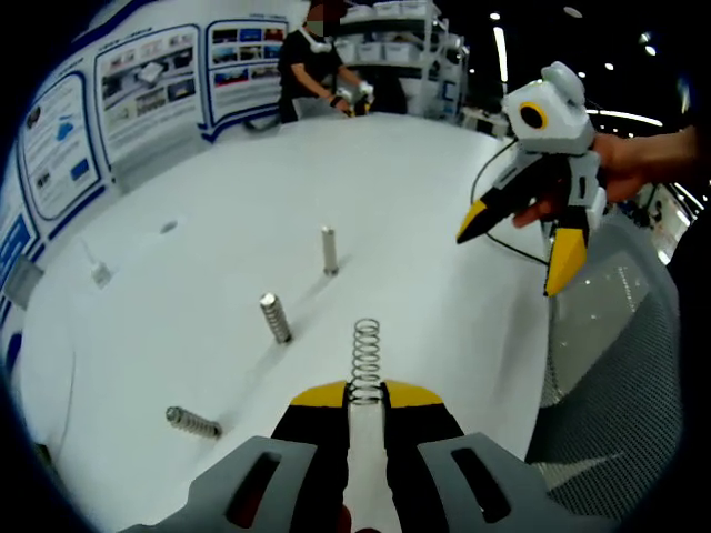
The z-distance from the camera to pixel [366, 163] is 52.8cm.
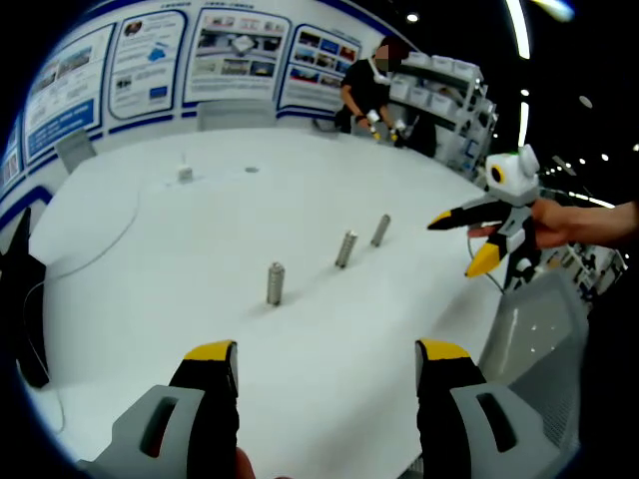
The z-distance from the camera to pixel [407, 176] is 79.6cm.
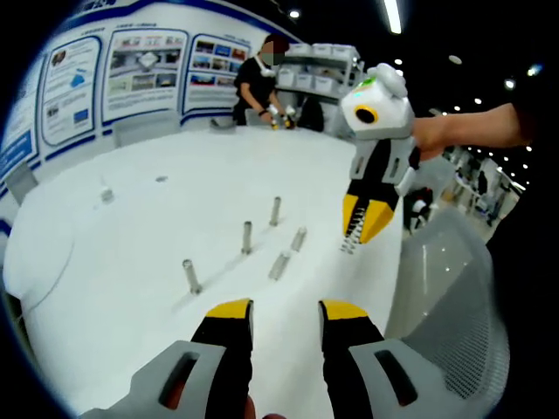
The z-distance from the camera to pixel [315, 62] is 199.8cm.
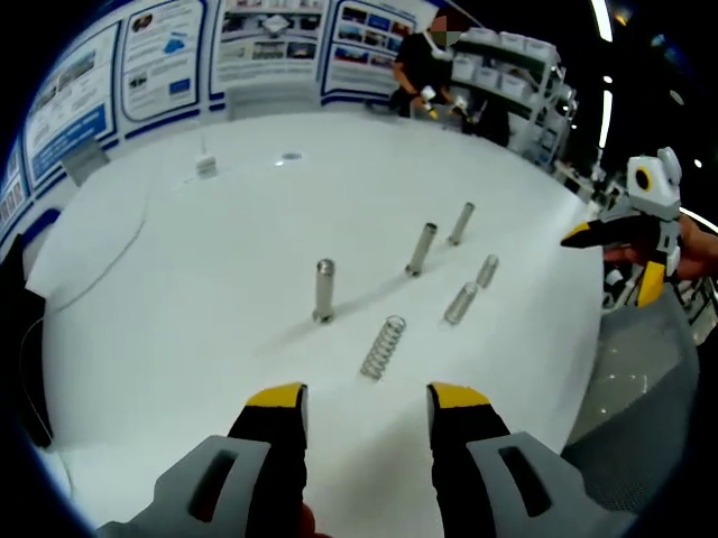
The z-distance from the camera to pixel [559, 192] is 82.6cm.
